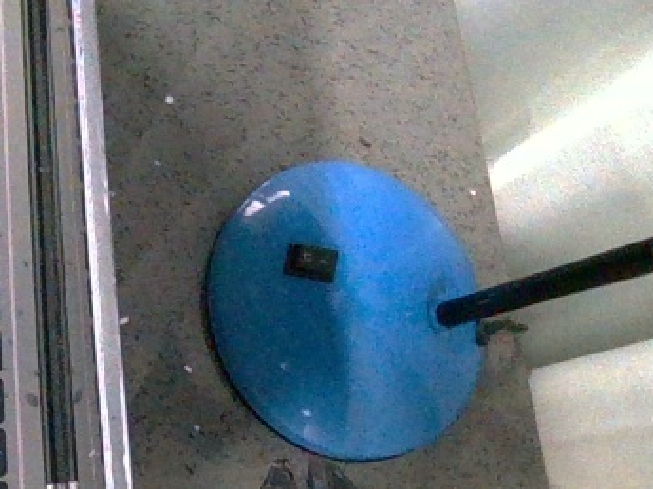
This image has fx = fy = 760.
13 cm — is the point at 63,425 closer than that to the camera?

no

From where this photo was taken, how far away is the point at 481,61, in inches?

18.9 in

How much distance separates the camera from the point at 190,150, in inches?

13.6 in

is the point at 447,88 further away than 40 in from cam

no

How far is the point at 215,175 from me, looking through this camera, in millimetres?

348 mm

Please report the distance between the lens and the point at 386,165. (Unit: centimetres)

40.0 cm

